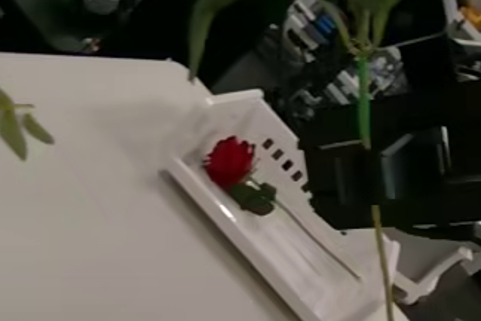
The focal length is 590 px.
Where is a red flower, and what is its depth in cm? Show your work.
Position in the image: (227, 164)
Edge pixels: (216, 182), (246, 141)
Span in the image = √((246 − 216)² + (182 − 141)²) = 51 px
True span ≈ 7.7 cm
Distance = focal length × true span / span in the image = 590 × 7.7 / 51 = 89.1 cm
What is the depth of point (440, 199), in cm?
28.9
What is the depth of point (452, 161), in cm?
28.3
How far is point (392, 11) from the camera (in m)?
0.29
